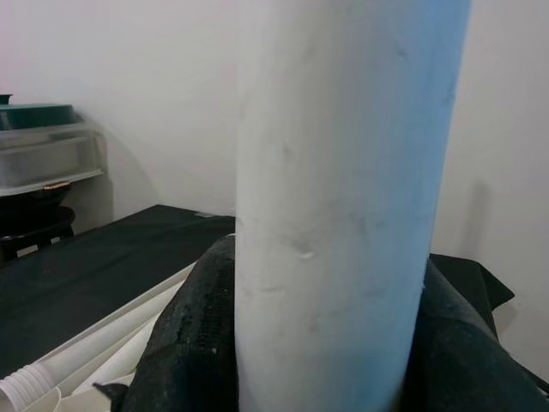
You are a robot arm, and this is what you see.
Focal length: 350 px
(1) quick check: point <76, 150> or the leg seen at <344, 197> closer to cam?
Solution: the leg seen at <344, 197>
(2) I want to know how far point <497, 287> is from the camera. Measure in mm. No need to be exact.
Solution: 628 millimetres
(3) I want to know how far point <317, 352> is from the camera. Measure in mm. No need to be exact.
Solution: 55 millimetres
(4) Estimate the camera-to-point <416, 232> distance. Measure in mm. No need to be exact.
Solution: 57 millimetres
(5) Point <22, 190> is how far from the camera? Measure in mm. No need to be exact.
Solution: 816 millimetres
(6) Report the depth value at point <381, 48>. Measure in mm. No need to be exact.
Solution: 50 millimetres
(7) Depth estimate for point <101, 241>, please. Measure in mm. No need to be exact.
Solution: 809 millimetres
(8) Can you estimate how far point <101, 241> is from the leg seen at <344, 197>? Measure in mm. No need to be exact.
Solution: 871 millimetres
